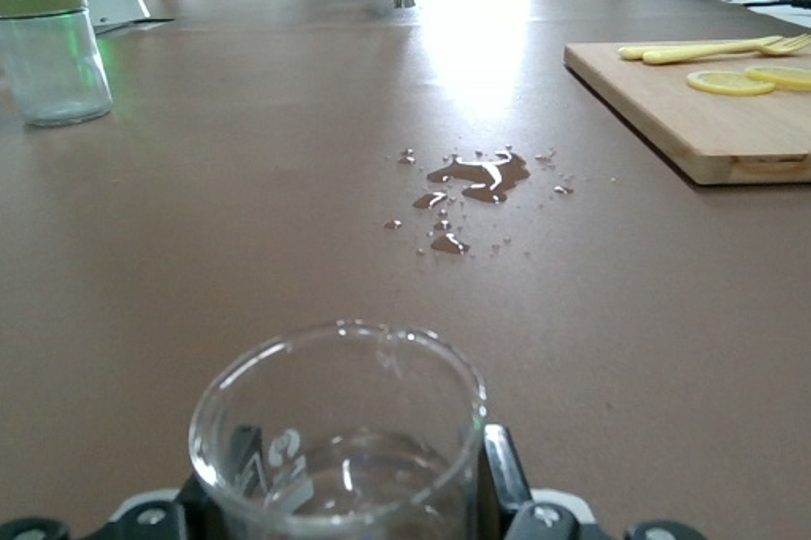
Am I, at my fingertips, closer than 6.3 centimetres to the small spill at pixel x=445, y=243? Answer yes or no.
no
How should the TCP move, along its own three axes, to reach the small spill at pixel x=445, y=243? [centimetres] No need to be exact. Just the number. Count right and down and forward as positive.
(3, -4, 12)
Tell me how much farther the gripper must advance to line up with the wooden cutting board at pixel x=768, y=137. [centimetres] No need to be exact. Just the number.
18
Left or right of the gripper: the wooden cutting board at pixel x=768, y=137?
right
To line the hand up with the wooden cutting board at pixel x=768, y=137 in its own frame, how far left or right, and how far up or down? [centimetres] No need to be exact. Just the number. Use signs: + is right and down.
(21, -9)
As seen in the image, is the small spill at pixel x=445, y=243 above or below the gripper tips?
above
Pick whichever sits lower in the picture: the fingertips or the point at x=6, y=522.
the point at x=6, y=522
